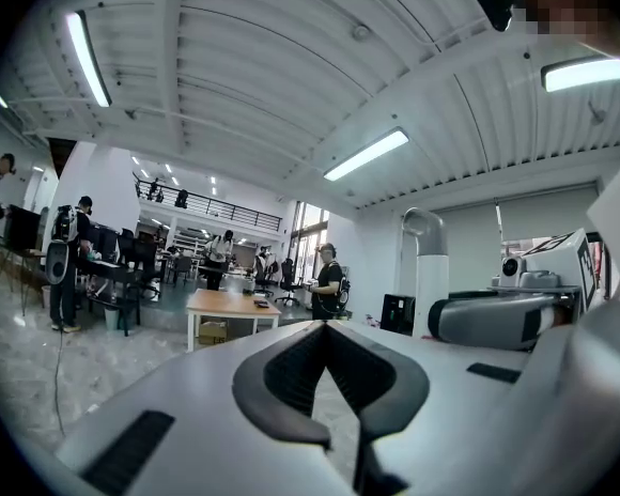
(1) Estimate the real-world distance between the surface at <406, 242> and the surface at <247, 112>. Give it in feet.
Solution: 11.0 feet
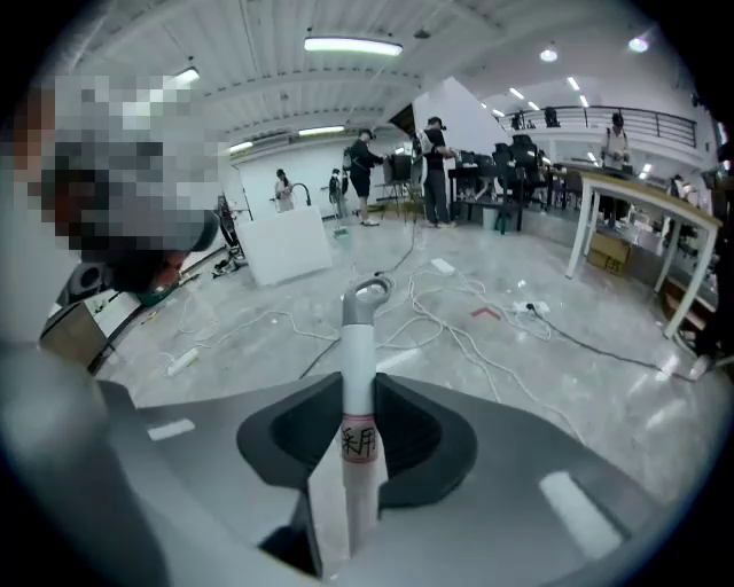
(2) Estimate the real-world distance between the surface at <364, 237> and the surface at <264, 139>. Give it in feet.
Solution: 13.2 feet
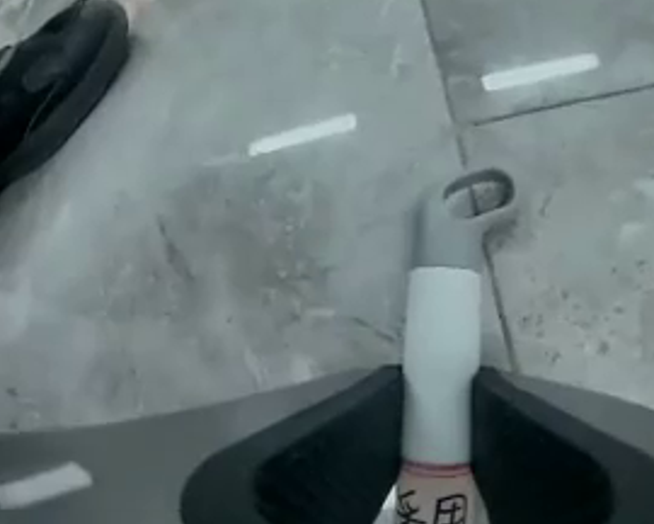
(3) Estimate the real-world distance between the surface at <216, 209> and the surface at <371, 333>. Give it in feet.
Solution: 0.3 feet
